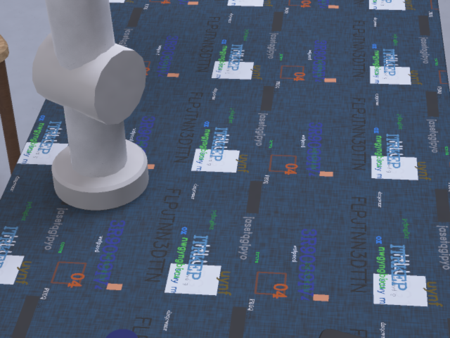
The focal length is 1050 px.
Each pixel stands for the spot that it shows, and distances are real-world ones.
Kindly provide the distance between the spot at pixel (258,295) and the spot at pixel (132,150). Answer in a sentence.
Going straight from the spot at pixel (258,295) to the spot at pixel (132,150) covers 0.9 ft.
How far is the spot at pixel (441,42) away from the spot at pixel (129,200)? Answer in a sentence.
A string stretched from the spot at pixel (441,42) to the spot at pixel (129,200) would measure 2.0 ft.
Where along the depth axis is the spot at pixel (132,150), counting from the camera? Answer in a sentence.
Measured from the camera, the spot at pixel (132,150) is 4.4 ft away.
